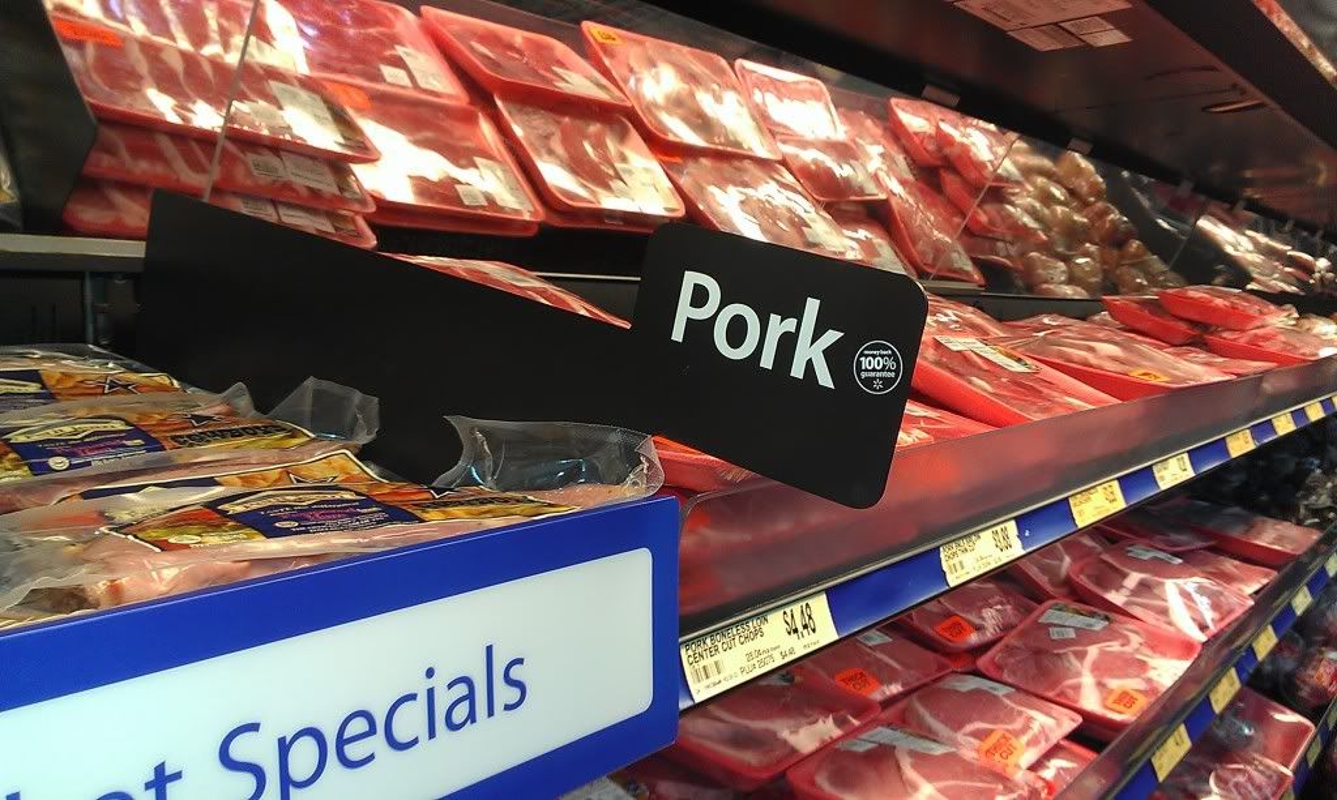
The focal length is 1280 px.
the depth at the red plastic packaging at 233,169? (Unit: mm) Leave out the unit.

971

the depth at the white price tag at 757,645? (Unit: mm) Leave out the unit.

741

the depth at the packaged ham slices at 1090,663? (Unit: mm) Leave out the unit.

1396

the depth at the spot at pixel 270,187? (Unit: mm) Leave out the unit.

985

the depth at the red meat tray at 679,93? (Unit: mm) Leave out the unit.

1337

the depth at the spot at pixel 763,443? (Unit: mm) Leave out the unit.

658

